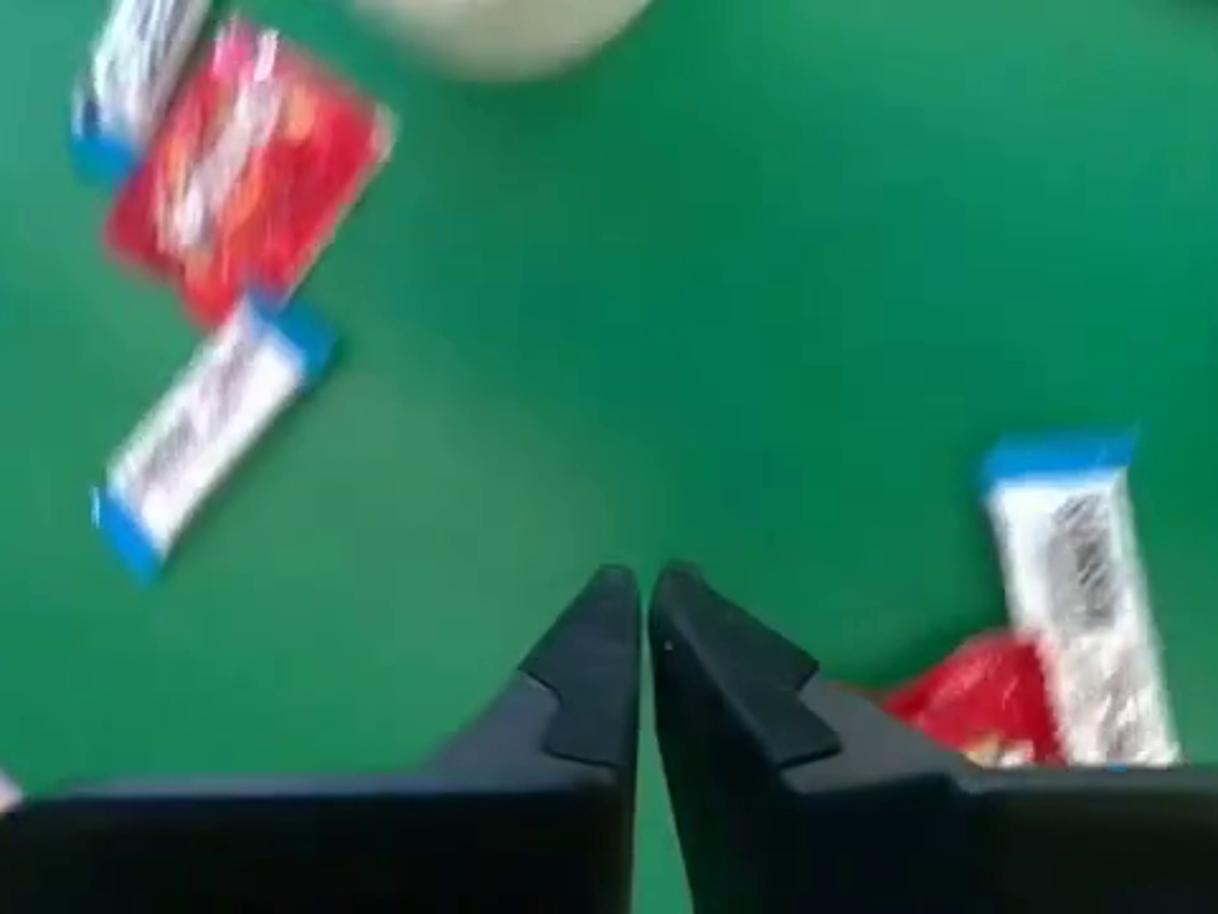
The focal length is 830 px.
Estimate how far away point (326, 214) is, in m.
0.251
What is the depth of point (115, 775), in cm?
25.6
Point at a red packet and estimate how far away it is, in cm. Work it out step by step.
Position in the image: (272, 140)
Edges: (175, 280), (322, 66)
Size in pixels = sqrt((322 - 175)^2 + (280 - 66)^2) = 260 px
True size ≈ 8.1 cm
Distance from the camera = focal length * true size / size in pixels = 830 * 8.1 / 260 = 25.9 cm
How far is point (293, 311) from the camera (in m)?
0.252
